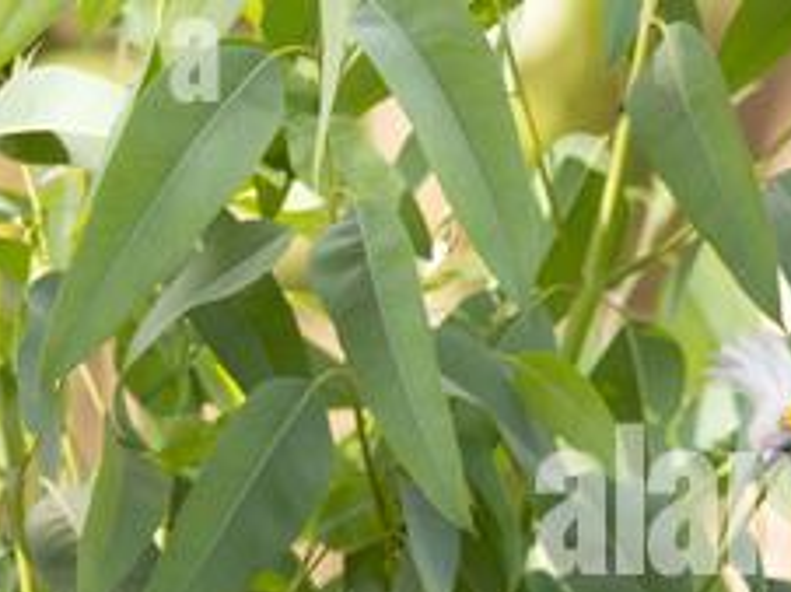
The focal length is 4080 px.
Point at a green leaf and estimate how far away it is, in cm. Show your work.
Position in the image: (162, 194)
Edge pixels: (43, 376), (260, 54)
Size in pixels = √((260 − 43)² + (376 − 54)²) = 388 px
True size ≈ 14.2 cm
Distance from the camera = focal length × true size / size in pixels = 4080 × 14.2 / 388 = 149.3 cm
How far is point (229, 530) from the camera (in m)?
1.542
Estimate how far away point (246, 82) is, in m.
1.525
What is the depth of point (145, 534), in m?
1.567
